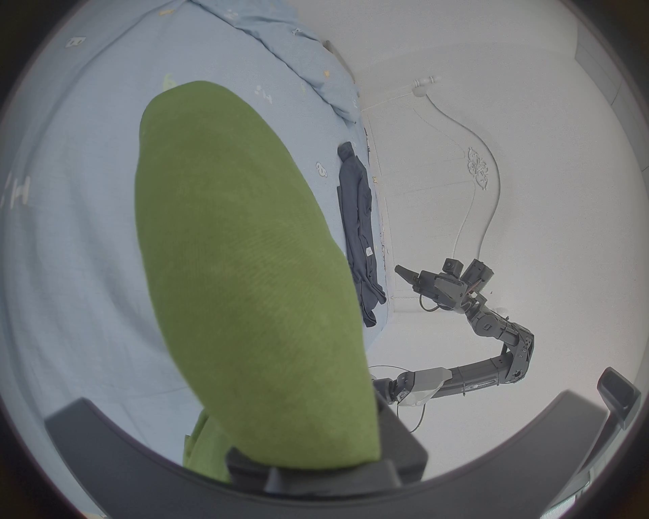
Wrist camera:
distance camera the spot at pixel x=379, y=232
(Unit: mm)
=> 860
distance camera the spot at pixel x=465, y=203
(Unit: mm)
=> 669
distance camera the spot at pixel x=453, y=173
(Unit: mm)
=> 688
distance camera the spot at pixel x=397, y=205
(Unit: mm)
=> 852
distance camera the spot at pixel x=442, y=331
(Unit: mm)
=> 706
distance camera the spot at pixel x=333, y=107
(Unit: mm)
=> 547
I'm wondering how far the spot at pixel x=442, y=331 is from the spot at pixel x=333, y=107. (Unit: mm)
=> 1092
Does the spot at pixel x=394, y=261 lie beyond 1000 mm of the camera? Write 1 for yes and 0 for no.
=> 0
